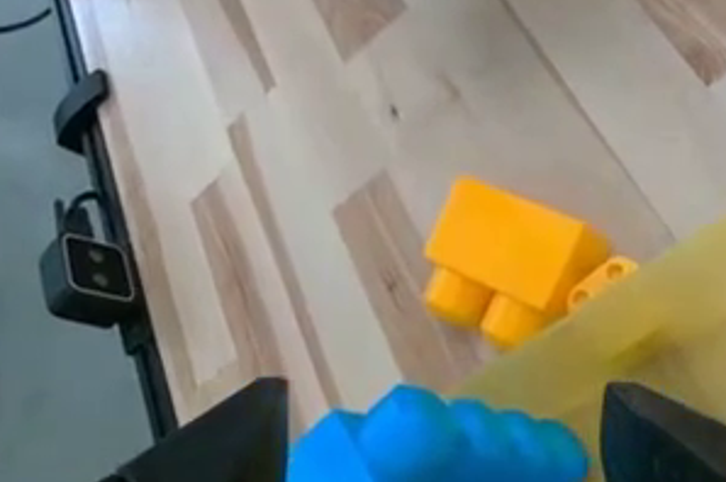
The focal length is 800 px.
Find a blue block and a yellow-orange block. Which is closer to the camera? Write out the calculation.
Blue block: pixel (429, 480), depth ≈ 21.9 cm
Yellow-orange block: pixel (510, 251), depth ≈ 31.9 cm
Depths: 21.9 < 31.9
Closer: blue block
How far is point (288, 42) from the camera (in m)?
0.474
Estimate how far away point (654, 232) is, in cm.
31.9
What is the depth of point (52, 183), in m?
2.207
